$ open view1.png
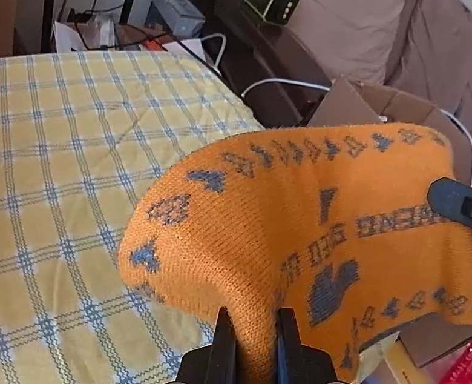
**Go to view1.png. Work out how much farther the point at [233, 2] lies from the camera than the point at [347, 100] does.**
342 millimeters.

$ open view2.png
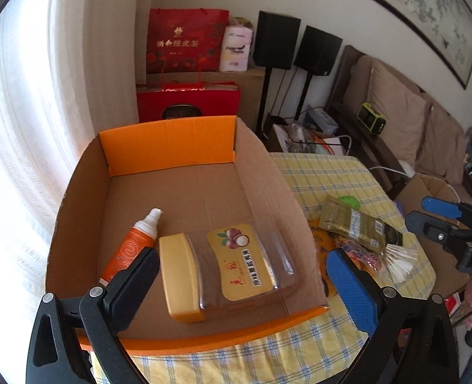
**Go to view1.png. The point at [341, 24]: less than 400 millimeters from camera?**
No.

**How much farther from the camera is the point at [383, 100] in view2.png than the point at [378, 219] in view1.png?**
536 millimeters.

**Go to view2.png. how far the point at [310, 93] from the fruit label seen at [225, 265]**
1092 millimeters.

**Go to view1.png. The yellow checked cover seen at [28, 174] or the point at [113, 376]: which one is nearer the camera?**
The point at [113, 376].

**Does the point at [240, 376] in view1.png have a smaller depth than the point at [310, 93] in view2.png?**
Yes.

